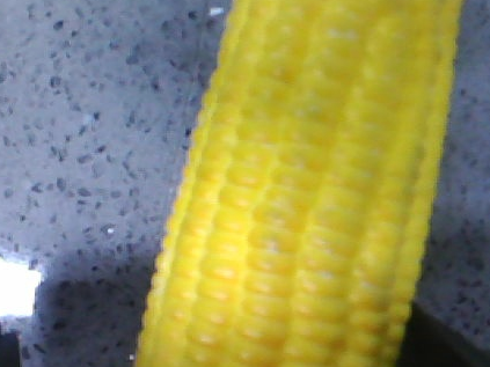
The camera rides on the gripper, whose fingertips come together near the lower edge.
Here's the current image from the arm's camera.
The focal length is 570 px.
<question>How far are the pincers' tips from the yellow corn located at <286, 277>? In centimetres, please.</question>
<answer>approx. 3 cm</answer>
